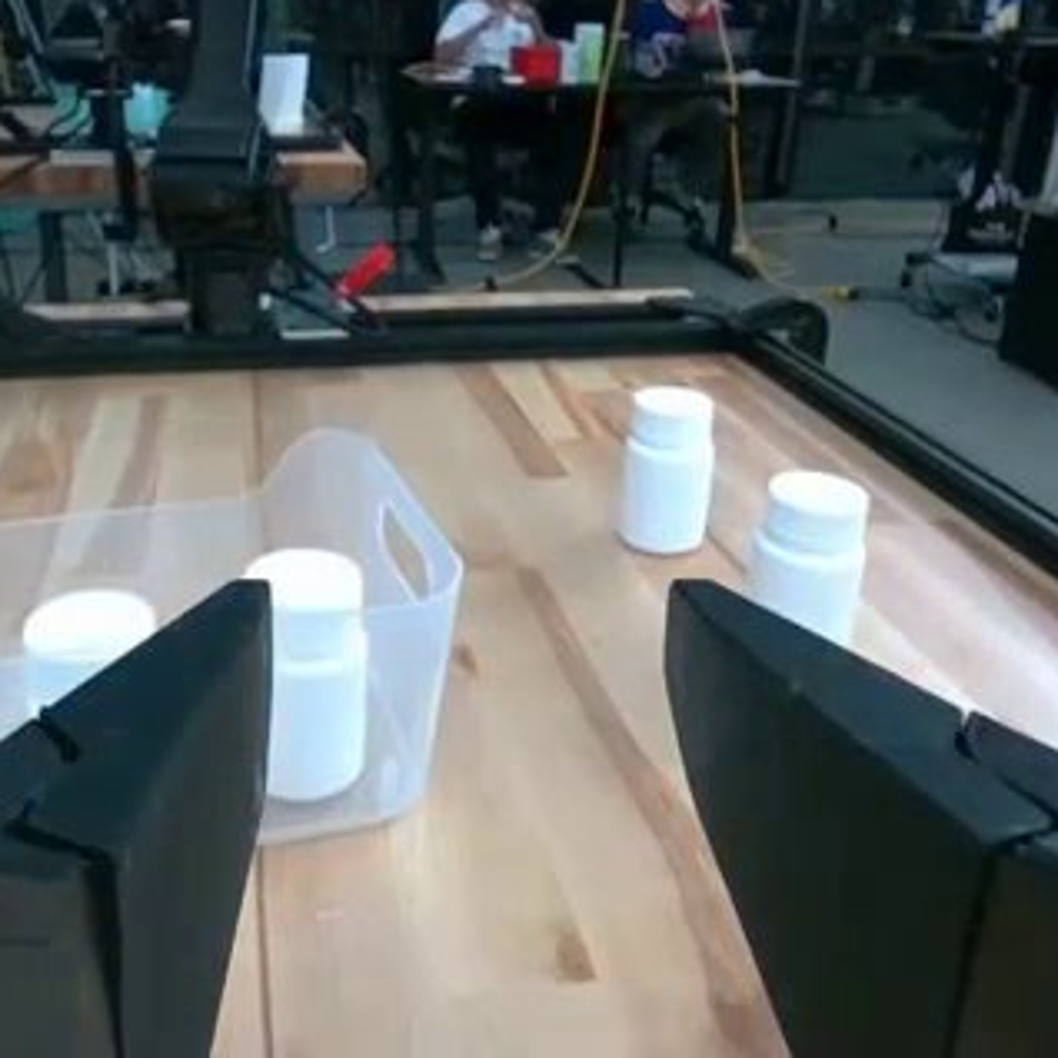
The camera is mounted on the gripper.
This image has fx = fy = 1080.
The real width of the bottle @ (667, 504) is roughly 38 millimetres.
